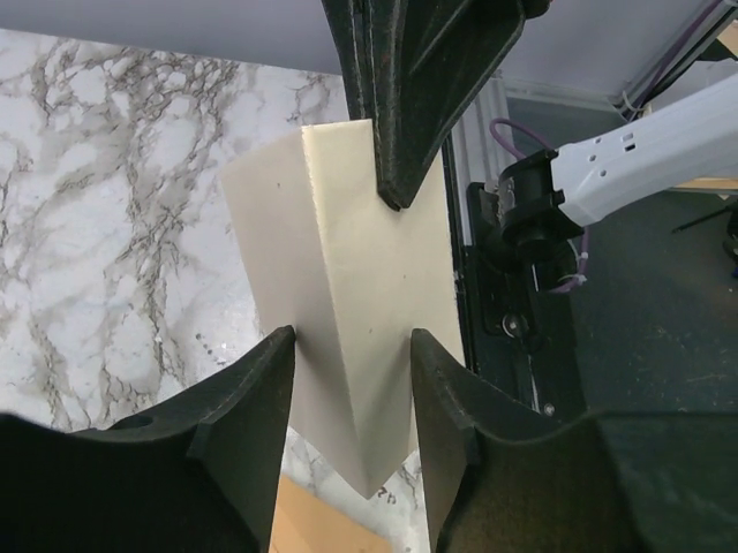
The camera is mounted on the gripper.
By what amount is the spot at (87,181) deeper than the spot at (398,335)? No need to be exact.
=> About 34 centimetres.
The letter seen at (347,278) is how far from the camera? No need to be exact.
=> About 13 centimetres.
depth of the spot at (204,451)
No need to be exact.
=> About 7 centimetres.
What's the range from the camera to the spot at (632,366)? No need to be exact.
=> About 52 centimetres.
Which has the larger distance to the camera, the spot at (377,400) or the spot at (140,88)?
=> The spot at (140,88).
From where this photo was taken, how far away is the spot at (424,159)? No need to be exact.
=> About 14 centimetres.
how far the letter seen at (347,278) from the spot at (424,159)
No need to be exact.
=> About 4 centimetres.
